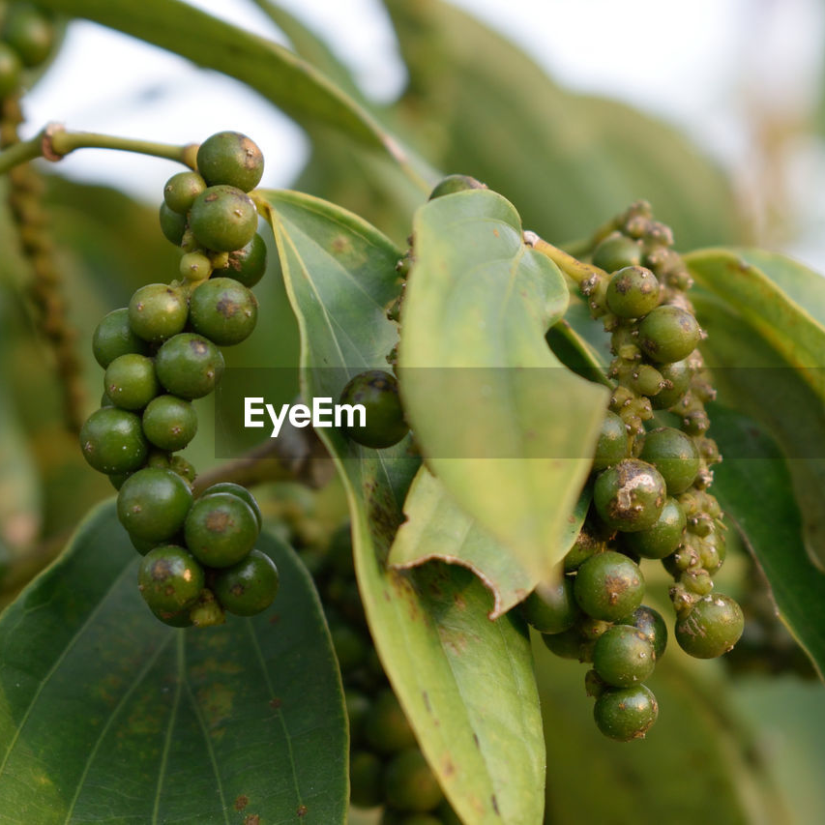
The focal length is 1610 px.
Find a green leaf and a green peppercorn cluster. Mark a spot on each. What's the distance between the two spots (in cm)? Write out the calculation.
Green leaf: pixel (494, 375), depth ≈ 10.7 cm
Green peppercorn cluster: pixel (642, 489), depth ≈ 11.7 cm
Offset in the image plane ≈ 1.4 cm
Depth offset = 11.7 − 10.7 = 1.0 cm
Total distance = √(offset in the image plane² + depth offset²) = √(1.4² + 1.0²) = 1.7 cm
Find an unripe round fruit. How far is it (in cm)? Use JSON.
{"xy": [170, 583], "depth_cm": 11.7}
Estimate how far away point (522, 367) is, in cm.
10.8
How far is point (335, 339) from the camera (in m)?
0.126
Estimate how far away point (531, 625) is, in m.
0.124
